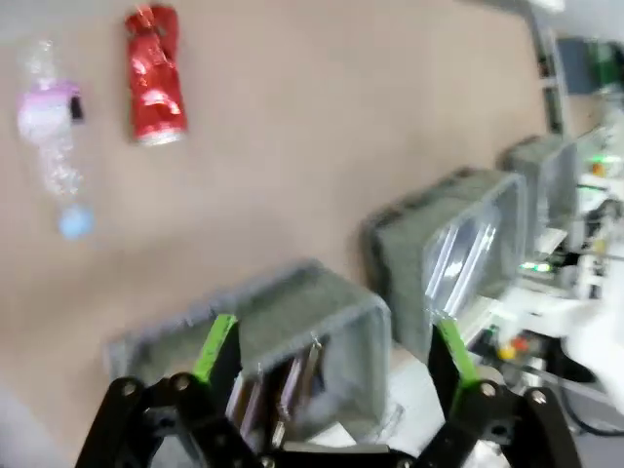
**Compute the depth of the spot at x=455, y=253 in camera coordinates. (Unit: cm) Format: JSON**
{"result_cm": 59.1}

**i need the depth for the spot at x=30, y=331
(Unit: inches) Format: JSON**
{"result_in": 10.4}

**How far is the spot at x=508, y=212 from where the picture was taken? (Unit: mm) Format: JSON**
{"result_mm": 552}

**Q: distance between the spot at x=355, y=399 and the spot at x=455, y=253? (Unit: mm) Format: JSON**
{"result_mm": 306}

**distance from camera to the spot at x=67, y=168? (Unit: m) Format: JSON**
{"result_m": 0.243}

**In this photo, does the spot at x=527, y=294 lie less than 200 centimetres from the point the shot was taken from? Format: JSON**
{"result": true}

